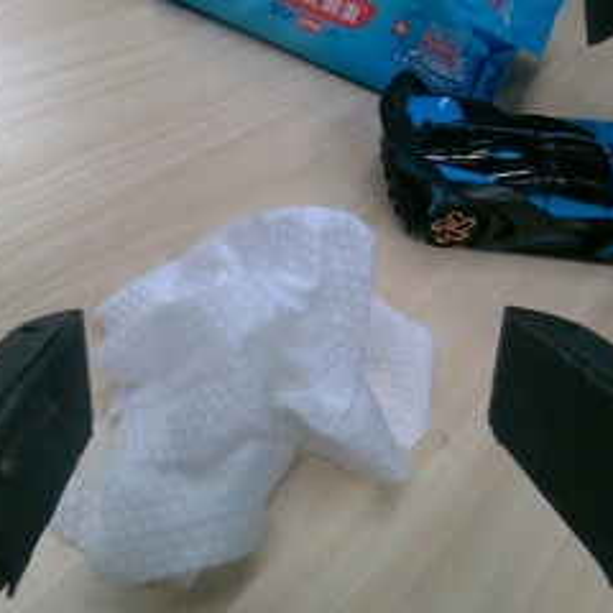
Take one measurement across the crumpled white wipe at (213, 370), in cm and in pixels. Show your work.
Real size: about 7.2 cm
Opposite edges: (162, 265), (273, 492)
Apparent size = sqrt((273 - 162)^2 + (492 - 265)^2) = 253 px
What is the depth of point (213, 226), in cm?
20.5
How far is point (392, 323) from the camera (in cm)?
18.4
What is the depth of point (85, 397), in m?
0.094
